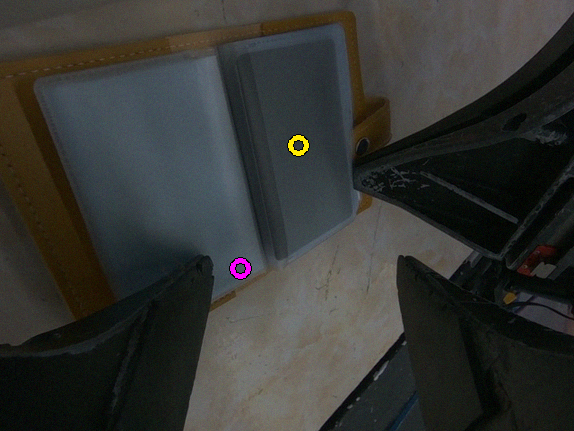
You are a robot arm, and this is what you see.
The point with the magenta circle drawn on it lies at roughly 16.5 cm from the camera.
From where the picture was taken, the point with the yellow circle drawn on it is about 16.5 cm away.
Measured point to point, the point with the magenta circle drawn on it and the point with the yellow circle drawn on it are 5.7 cm apart.
